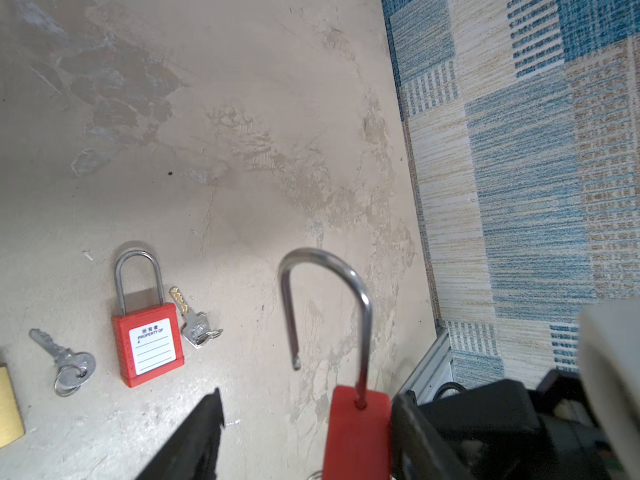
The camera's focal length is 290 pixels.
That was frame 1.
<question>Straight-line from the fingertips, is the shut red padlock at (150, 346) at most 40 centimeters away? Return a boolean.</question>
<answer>True</answer>
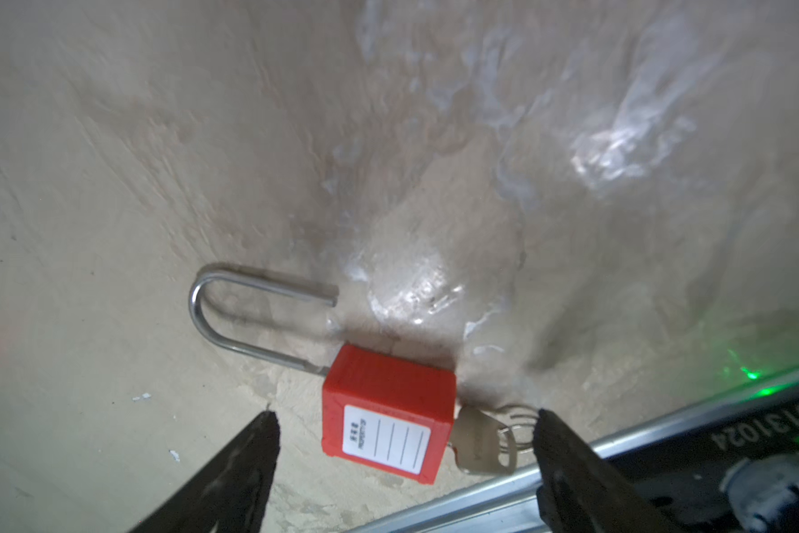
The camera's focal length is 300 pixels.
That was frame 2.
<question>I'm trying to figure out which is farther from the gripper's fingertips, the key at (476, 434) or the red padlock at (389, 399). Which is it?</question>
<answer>The key.</answer>
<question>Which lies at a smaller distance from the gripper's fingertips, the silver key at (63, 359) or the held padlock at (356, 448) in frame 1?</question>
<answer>The held padlock.</answer>
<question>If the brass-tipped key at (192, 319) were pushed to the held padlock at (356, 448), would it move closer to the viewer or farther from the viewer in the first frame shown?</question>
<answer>Closer.</answer>
